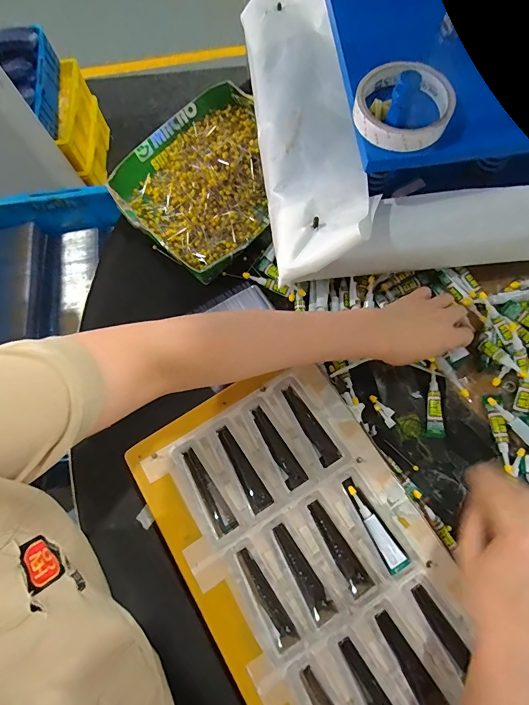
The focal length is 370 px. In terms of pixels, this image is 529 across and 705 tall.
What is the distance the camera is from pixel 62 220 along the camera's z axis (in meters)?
0.797

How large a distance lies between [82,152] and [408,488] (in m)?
1.529

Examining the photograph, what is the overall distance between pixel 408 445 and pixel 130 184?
505 mm

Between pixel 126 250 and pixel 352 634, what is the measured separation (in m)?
0.519

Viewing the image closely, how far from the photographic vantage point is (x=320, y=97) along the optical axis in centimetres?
45.7

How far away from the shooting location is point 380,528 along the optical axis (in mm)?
366

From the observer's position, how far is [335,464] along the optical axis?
0.388m

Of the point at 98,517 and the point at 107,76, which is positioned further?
the point at 107,76

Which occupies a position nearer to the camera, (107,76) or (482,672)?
(482,672)

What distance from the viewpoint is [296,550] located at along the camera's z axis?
37.7 centimetres

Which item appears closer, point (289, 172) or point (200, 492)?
point (200, 492)

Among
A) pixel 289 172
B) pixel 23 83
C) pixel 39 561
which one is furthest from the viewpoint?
pixel 23 83

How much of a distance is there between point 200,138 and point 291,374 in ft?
1.211

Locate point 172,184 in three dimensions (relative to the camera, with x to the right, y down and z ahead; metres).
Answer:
(-0.128, -0.234, 0.521)

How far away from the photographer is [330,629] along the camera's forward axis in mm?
347

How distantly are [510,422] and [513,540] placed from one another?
0.546ft

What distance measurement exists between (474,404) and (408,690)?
286 mm

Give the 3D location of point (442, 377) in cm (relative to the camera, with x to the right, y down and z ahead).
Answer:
(20.9, 2.9, 44.2)

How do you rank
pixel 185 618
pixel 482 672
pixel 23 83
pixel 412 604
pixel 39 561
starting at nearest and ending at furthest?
pixel 39 561 < pixel 482 672 < pixel 412 604 < pixel 185 618 < pixel 23 83

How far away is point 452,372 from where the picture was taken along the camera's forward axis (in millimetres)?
432

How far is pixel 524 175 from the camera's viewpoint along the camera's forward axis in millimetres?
419

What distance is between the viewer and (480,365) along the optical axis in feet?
1.424

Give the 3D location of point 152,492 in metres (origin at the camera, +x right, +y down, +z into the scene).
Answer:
(-0.116, 0.144, 0.387)
